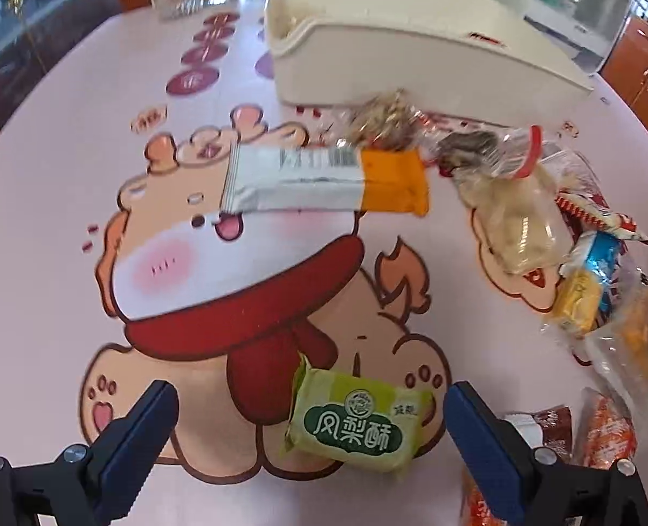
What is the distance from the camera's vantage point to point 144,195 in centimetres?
20.8

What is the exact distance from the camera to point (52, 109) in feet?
0.905

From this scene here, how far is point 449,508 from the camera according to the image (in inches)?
5.06

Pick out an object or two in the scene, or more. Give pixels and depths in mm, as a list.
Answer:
- white bin (417, 43): 200 mm
- green pineapple-cake packet (358, 426): 133 mm

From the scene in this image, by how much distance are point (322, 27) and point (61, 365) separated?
0.277m

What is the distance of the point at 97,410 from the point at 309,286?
14.1cm

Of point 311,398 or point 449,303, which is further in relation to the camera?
point 449,303

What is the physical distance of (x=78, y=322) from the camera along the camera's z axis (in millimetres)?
161

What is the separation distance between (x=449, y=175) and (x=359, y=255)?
10.7 cm

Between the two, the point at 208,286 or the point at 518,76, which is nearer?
the point at 208,286

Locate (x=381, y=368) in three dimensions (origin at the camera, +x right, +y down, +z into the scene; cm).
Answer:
(3.0, 5.4, 16.4)

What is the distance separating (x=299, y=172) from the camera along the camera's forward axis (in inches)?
7.61

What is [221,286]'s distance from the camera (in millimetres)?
179

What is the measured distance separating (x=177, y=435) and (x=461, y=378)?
154 mm

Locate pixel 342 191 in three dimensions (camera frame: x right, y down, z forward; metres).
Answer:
(0.011, -0.043, 0.196)

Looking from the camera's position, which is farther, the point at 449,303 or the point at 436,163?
the point at 436,163

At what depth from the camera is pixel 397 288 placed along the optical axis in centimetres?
18.7

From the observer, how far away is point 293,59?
211 mm
